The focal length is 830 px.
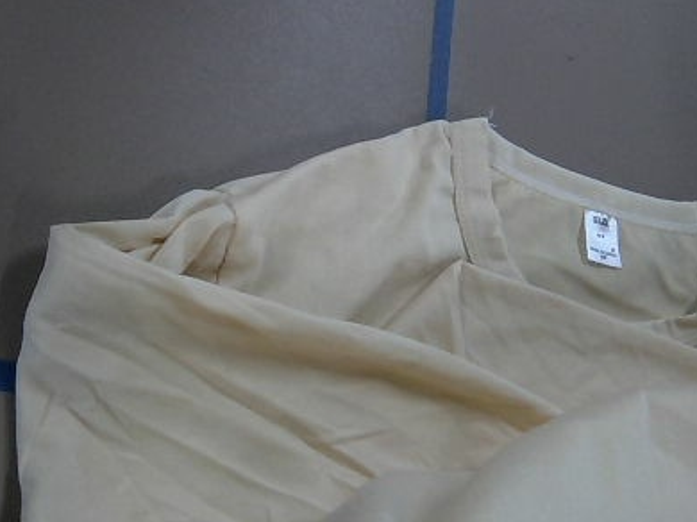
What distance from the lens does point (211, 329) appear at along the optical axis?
0.300 metres

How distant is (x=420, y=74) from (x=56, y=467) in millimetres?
219

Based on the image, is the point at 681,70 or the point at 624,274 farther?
the point at 681,70

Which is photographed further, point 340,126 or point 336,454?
point 340,126

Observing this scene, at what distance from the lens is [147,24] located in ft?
1.018

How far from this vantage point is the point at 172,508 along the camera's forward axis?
28.6 cm

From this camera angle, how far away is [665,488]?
0.852 feet

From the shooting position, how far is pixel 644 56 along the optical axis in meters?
0.433

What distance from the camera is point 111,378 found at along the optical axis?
28.3 cm

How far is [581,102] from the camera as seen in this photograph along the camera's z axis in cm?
40.9

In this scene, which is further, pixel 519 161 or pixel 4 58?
pixel 519 161

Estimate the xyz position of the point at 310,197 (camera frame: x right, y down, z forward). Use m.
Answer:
(-0.015, -0.025, 0.320)

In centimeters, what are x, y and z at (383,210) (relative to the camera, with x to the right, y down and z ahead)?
(1.4, -2.1, 33.7)

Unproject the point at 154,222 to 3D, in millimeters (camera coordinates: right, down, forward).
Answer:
(-70, -14, 295)

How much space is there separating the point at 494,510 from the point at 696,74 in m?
0.316

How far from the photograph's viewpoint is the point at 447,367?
0.337m

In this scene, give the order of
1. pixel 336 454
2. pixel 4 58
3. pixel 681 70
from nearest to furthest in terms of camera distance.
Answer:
pixel 4 58
pixel 336 454
pixel 681 70

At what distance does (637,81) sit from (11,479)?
1.127 ft

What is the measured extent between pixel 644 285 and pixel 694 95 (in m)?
0.116

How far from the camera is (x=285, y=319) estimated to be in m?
0.309

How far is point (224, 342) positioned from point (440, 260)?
10.4cm

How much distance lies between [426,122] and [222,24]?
99 millimetres

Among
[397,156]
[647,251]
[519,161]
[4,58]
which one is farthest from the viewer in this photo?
[647,251]
